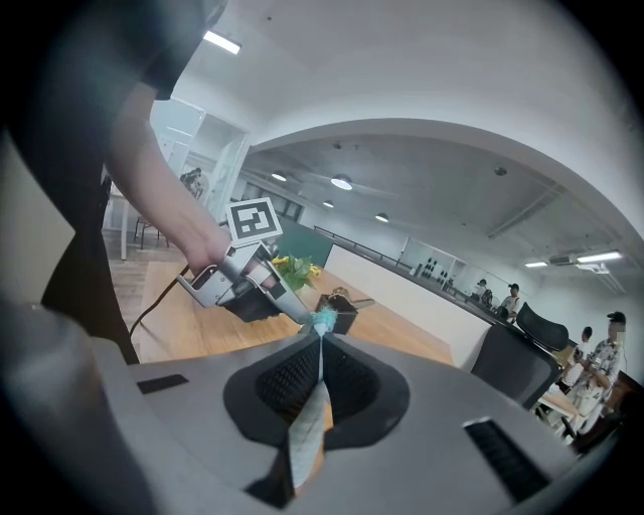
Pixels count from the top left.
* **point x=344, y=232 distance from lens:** 5.43 m
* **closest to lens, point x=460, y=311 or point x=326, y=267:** point x=460, y=311
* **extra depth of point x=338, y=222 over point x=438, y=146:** 3.36 m
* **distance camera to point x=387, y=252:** 5.11 m
